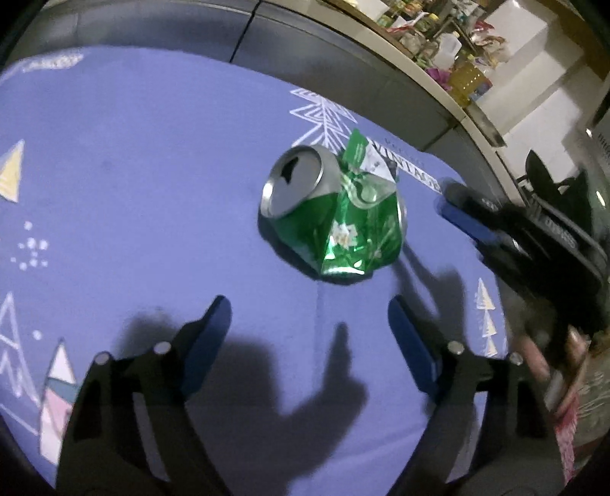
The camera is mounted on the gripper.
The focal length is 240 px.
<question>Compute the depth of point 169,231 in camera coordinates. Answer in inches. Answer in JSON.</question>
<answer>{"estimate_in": 4.8}</answer>
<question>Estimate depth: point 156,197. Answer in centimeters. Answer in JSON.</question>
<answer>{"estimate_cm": 12.5}</answer>
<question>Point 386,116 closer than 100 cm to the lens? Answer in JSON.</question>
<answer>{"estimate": true}</answer>
